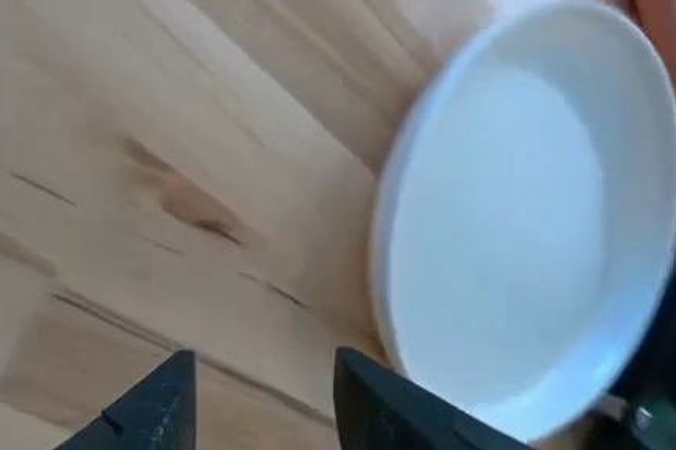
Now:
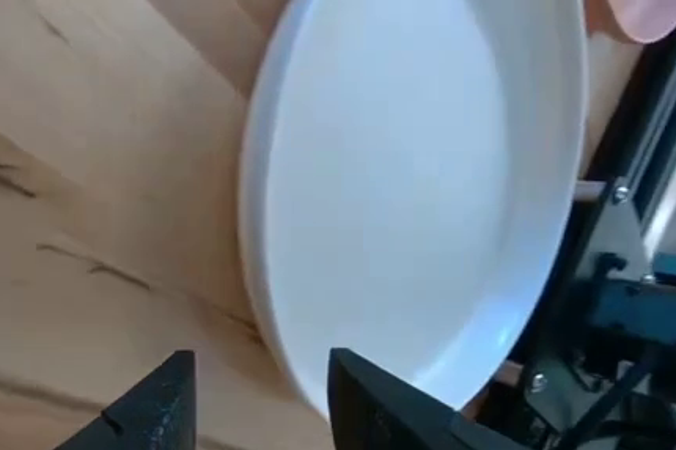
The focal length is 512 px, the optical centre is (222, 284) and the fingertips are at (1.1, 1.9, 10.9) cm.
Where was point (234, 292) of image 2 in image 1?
[363, 313]
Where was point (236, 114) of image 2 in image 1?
[369, 188]
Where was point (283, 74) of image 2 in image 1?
[408, 159]
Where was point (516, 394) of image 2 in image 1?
[622, 428]
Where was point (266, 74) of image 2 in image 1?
[393, 161]
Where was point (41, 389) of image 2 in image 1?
[230, 369]
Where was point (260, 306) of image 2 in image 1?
[383, 325]
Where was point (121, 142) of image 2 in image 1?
[293, 208]
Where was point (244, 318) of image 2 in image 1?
[369, 333]
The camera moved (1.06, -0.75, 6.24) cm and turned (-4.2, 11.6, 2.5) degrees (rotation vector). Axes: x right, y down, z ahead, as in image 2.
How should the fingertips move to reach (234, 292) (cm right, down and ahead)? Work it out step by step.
In image 1: (363, 313)
Lens distortion: small
Corrected for the turn = (363, 313) rotated by (4.2, -11.6, -2.5) degrees = (256, 271)
Disparity in x = 256 - 234 = 22 px
Pixels from centre = 256 - 222 = 34 px
Depth = (focal length * move right - pixels from centre * move ahead) / disparity = (512 * 1.06 - 34 * 6.24) / 22 = (542.72 - 212.16) / 22 = 330.56 / 22 = 15.0 cm
Right of the camera = (x - centre x) * depth / focal length = (234 - 222) * 15.0 / 512 = 0.4 cm
Down from the camera = (y - centre y) * depth / focal length = (292 - 284) * 15.0 / 512 = 0.2 cm
From the fingertips = (right, down, depth) - fingertips = (0.4, 0.2, 15.0) - (1.1, 1.9, 10.9) = (-0.7, -1.7, 4.1) cm
Between the fingers? no
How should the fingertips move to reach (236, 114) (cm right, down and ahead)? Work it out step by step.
In image 1: (369, 188)
Lens distortion: small
Corrected for the turn = (369, 188) rotated by (4.2, -11.6, -2.5) degrees = (258, 149)
Disparity in y = 149 - 114 = 35 px
Pixels from centre = 149 - 284 = -135 px
Depth = (focal length * move down - pixels from centre * move ahead) / disparity = (512 * (-0.75) - (-135) * 6.24) / 35 = (-384 - (-842.4)) / 35 = 458.4 / 35 = 13.1 cm
Right of the camera = (x - centre x) * depth / focal length = (236 - 222) * 13.1 / 512 = 0.4 cm
Down from the camera = (y - centre y) * depth / focal length = (114 - 284) * 13.1 / 512 = -4.3 cm
From the fingertips = (right, down, depth) - fingertips = (0.4, -4.3, 13.1) - (1.1, 1.9, 10.9) = (-0.7, -6.2, 2.2) cm
Between the fingers? no
